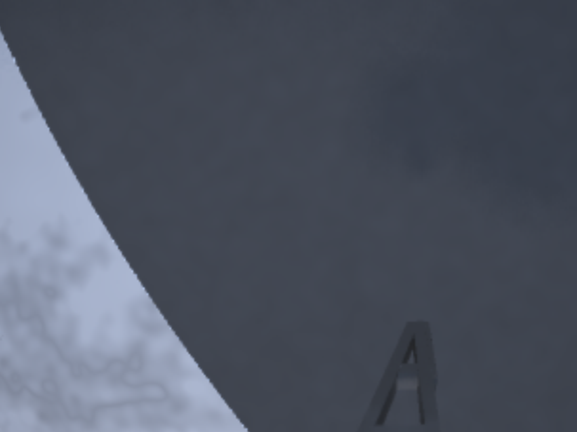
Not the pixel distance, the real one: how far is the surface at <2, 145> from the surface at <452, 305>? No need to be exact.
About 148 mm.
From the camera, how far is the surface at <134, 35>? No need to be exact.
About 142 mm.
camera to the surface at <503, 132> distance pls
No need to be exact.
About 139 mm.
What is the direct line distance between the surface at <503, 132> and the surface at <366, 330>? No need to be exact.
About 71 mm.
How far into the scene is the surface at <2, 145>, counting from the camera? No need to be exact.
About 145 mm.
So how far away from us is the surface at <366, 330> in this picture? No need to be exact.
About 145 mm.
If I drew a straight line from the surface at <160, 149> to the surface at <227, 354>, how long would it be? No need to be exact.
About 63 mm.
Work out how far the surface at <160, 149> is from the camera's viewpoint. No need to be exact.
About 144 mm.
